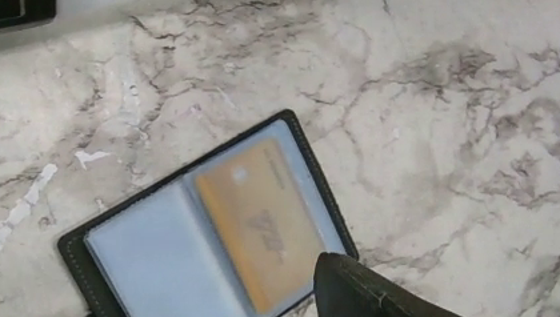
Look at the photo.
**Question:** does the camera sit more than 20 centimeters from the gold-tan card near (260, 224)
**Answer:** yes

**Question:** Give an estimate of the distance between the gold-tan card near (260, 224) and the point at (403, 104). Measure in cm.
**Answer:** ~14.5 centimeters

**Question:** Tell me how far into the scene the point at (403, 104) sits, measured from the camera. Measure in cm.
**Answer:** ~41.0 centimeters

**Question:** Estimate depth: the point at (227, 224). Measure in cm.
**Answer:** ~31.2 centimeters

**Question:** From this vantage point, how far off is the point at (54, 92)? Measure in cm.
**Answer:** ~27.3 centimeters

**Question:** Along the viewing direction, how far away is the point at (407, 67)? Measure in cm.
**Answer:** ~41.5 centimeters

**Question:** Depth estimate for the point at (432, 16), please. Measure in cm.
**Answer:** ~43.3 centimeters

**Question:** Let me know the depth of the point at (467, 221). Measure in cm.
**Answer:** ~43.6 centimeters

